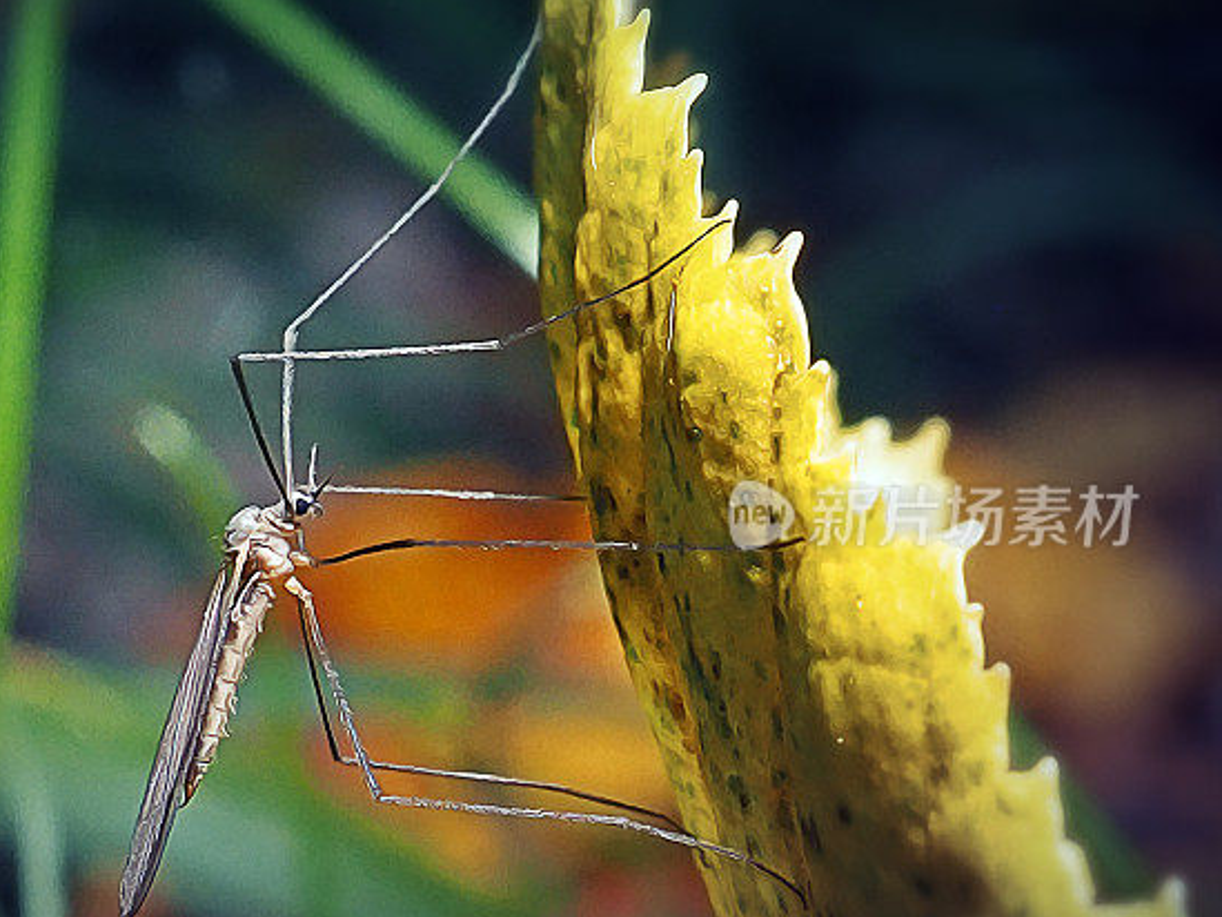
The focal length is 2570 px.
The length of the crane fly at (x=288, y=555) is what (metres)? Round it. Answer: 0.04 metres.
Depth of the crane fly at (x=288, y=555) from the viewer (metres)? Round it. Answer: It's about 0.11 metres away.
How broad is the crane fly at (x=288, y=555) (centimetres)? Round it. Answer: roughly 3 centimetres
